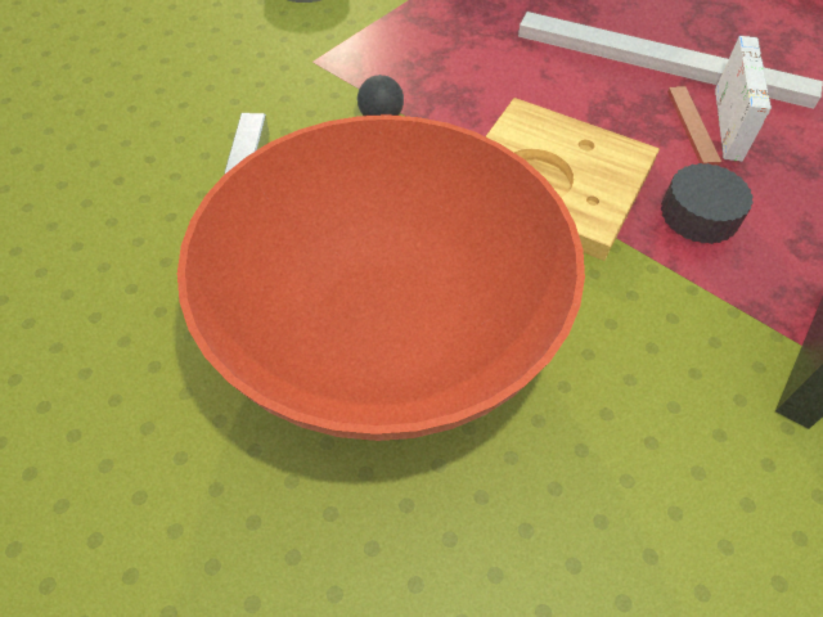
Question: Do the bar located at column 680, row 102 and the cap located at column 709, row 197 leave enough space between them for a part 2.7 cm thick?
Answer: no

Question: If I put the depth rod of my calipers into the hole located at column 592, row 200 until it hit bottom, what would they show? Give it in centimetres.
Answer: 0.3 cm

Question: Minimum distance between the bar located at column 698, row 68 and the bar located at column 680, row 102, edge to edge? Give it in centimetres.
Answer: 1.4 cm

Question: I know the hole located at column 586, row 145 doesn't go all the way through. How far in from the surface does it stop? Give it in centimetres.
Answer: 0.4 cm

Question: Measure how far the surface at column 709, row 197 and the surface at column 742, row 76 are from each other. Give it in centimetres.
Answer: 8.2 cm

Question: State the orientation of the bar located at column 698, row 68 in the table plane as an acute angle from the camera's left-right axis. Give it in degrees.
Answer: 22°

